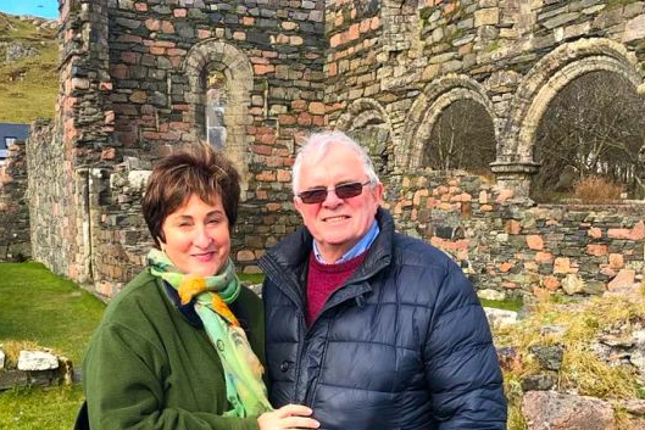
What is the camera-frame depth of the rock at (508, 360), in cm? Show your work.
Opposite edges: (498, 361), (522, 361)
Physical size across the line of sight: about 14.4 cm
Size in the image = 522 - 498 = 24 px
Focal length: about 600 px
Distance = focal length * physical size / size in the image = 600 * 14.4 / 24 = 360.0 cm
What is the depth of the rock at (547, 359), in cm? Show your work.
Opposite edges: (530, 352), (563, 352)
Physical size across the line of sight: about 19.1 cm
Size in the image = 563 - 530 = 33 px
Distance = focal length * physical size / size in the image = 600 * 19.1 / 33 = 347.3 cm
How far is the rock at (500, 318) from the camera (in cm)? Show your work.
Opposite edges: (485, 315), (517, 319)
Physical size across the line of sight: about 34.4 cm
Size in the image = sqrt((517 - 485)^2 + (319 - 315)^2) = 32 px
Distance = focal length * physical size / size in the image = 600 * 34.4 / 32 = 645.0 cm
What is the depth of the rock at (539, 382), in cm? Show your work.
Opposite edges: (520, 382), (557, 380)
Physical size across the line of sight: about 20.4 cm
Size in the image = sqrt((557 - 520)^2 + (382 - 380)^2) = 37 px
Distance = focal length * physical size / size in the image = 600 * 20.4 / 37 = 330.8 cm
